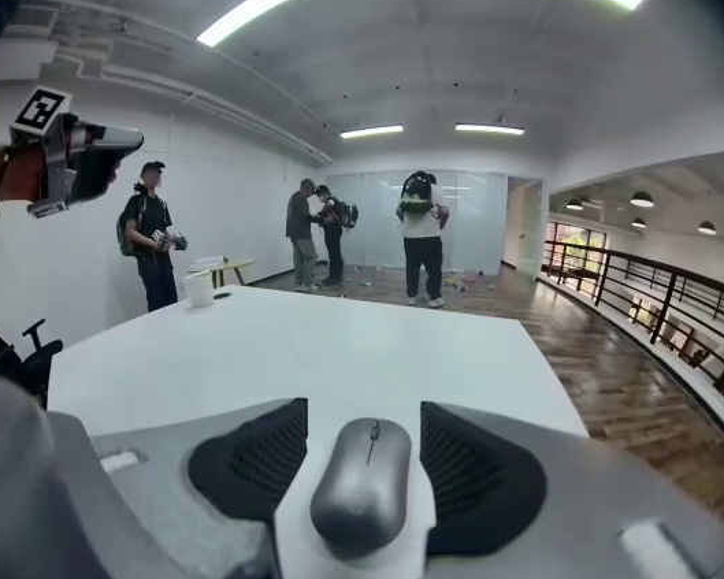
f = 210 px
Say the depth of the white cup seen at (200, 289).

0.44 meters.

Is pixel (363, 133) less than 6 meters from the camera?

Yes.

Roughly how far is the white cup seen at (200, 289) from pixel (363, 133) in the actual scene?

3.81 meters.

